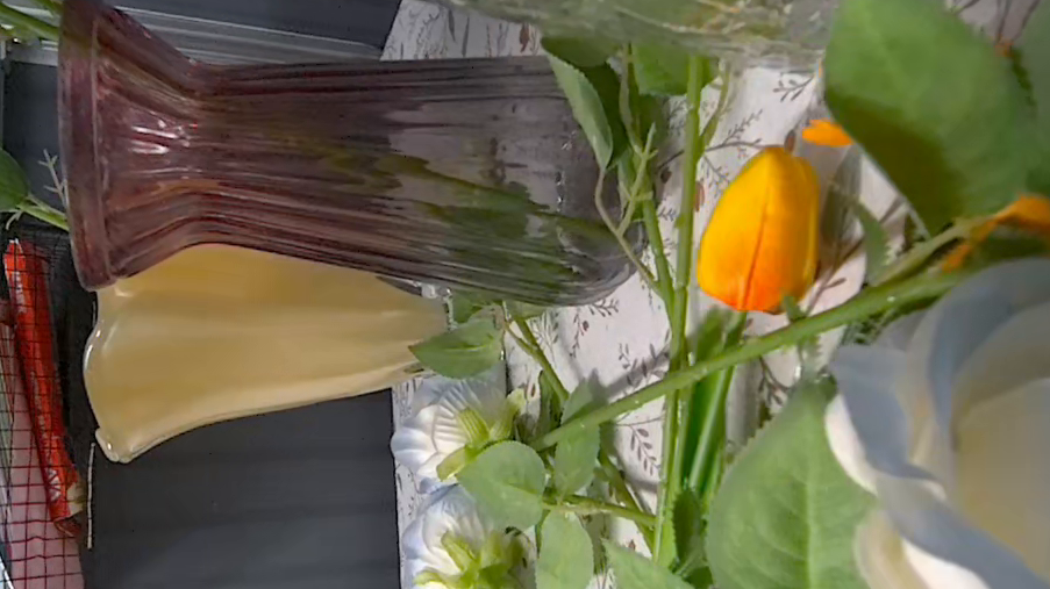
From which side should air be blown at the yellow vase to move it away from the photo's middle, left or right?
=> right
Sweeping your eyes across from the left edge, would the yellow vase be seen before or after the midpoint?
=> before
